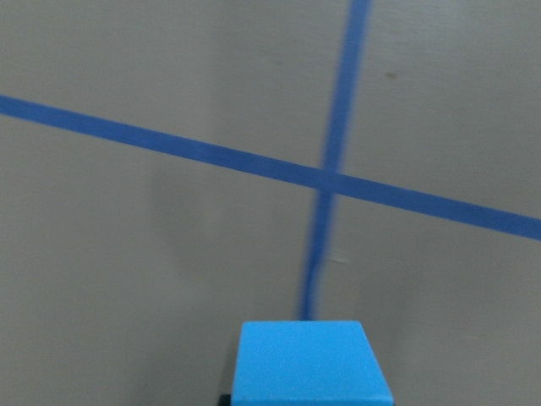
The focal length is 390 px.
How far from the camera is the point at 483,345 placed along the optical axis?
19.9cm

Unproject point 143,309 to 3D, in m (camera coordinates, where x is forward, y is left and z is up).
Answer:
(0.211, 0.069, -0.059)

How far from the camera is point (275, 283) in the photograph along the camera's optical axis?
205mm

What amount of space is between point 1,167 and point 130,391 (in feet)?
0.465

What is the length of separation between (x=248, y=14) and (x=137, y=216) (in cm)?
11.9

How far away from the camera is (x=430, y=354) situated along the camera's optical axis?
0.201 m

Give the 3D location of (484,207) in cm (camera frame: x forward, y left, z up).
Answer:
(19.5, -10.7, -0.3)

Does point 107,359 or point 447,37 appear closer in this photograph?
point 447,37

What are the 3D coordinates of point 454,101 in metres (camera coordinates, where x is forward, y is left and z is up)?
(0.193, -0.091, 0.049)

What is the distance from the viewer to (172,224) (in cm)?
20.7

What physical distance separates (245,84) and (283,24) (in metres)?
0.035

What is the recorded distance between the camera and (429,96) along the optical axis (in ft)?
0.634

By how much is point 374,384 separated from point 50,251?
181mm

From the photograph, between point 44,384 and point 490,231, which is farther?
point 44,384

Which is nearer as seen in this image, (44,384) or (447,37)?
(447,37)

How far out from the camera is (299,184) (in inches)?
7.90

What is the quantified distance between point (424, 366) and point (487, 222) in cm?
8.1

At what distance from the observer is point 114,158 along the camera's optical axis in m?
0.207

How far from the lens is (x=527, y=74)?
189 millimetres

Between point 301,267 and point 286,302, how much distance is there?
2.0 centimetres

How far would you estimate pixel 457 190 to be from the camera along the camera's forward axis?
19.5 centimetres
